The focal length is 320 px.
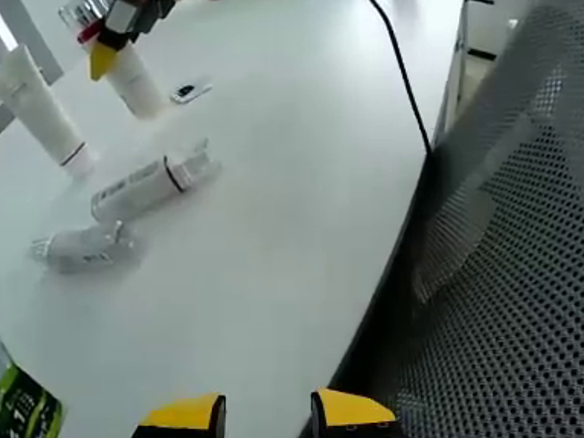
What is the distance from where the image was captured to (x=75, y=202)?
30.1 centimetres

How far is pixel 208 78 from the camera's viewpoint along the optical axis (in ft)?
1.36

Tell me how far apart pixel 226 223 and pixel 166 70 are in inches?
15.72

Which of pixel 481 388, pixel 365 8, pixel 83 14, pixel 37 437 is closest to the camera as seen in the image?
pixel 481 388

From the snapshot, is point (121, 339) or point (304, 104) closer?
point (121, 339)

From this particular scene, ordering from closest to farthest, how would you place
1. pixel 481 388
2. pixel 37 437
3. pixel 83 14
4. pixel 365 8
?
1. pixel 481 388
2. pixel 37 437
3. pixel 83 14
4. pixel 365 8

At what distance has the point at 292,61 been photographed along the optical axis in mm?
393

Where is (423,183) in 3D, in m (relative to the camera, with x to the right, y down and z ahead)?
(0.100, -0.028, 0.230)

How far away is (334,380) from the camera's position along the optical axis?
15.3 cm

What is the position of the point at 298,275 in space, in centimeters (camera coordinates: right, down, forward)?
(0.4, 3.4, 19.5)

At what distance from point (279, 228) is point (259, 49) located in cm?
35.5

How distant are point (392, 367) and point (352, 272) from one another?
0.200 ft

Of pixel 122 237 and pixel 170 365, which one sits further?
pixel 122 237

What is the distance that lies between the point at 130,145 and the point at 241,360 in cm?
29.5

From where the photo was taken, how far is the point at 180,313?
192mm

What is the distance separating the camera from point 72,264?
23.1cm

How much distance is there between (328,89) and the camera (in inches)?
12.99

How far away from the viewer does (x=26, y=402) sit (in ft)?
0.52

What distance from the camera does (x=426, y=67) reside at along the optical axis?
1.100 feet

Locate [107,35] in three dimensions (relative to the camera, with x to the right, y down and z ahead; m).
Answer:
(-0.154, -0.164, 0.213)

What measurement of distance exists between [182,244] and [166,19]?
39.48 inches

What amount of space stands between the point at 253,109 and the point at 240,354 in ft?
0.83

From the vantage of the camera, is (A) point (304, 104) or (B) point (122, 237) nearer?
(B) point (122, 237)
